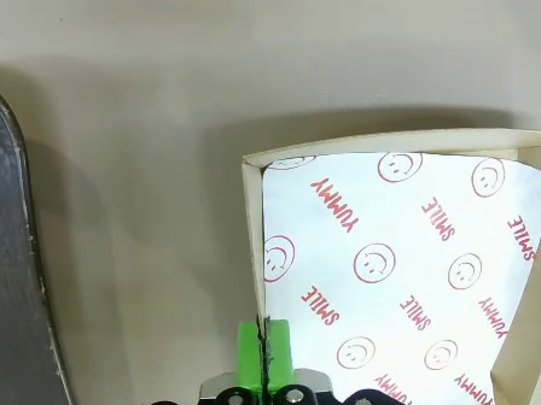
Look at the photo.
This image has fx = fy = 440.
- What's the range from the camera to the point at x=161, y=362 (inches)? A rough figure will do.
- About 7 in.
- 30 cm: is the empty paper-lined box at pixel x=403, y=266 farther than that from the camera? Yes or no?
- No.
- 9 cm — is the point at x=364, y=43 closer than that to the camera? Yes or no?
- No.
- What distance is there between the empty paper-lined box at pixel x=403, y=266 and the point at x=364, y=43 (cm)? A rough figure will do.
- About 9 cm.
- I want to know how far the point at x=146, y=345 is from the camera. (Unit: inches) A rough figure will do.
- About 7 in.
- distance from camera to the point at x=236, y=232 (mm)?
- About 163 mm.
